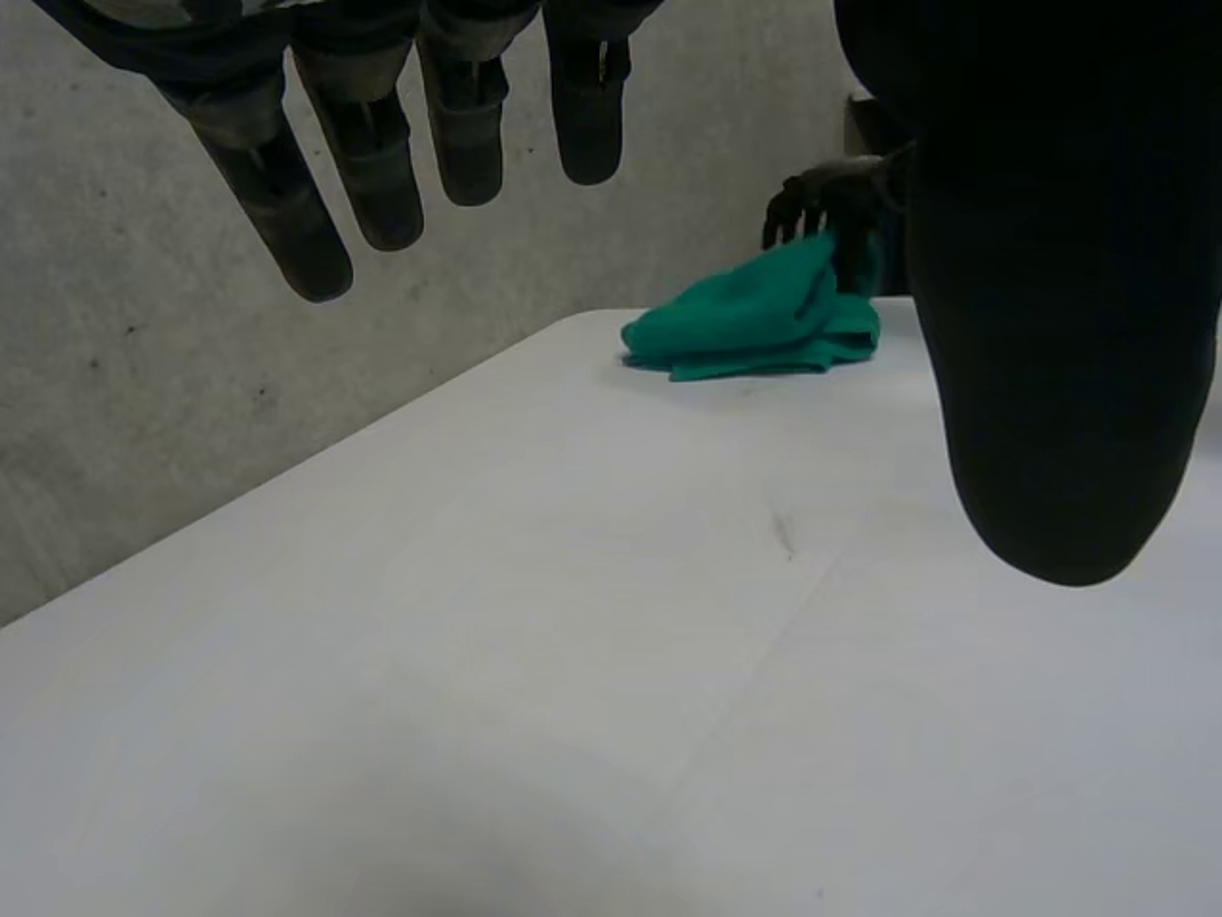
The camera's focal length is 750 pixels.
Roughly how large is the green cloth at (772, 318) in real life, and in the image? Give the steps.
Real size ≈ 22.4 cm
Edges: (628, 364), (850, 294)
Apparent size = √((850 - 628)² + (364 - 294)²) = 233 px
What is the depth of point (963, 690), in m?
0.297
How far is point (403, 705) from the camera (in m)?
0.363
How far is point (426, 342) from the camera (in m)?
0.833
